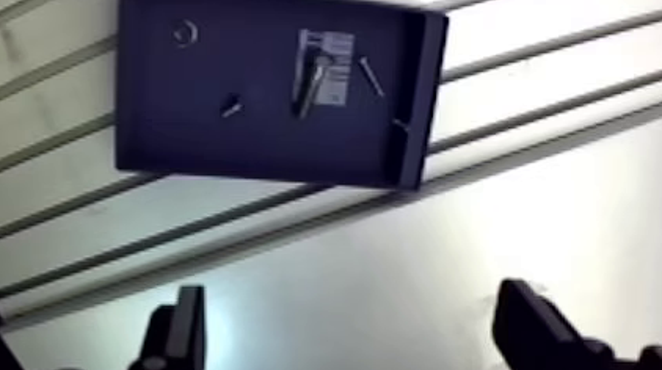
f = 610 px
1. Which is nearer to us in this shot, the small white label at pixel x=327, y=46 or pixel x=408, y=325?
the small white label at pixel x=327, y=46
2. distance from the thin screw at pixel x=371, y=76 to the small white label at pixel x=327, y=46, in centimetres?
3.6 centimetres
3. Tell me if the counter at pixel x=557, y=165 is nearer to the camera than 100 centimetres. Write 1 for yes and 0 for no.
1
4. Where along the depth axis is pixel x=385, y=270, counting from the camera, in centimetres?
46.5 centimetres
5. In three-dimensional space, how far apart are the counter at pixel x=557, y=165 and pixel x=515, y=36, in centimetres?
10.7 centimetres
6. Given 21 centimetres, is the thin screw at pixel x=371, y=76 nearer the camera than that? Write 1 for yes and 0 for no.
0
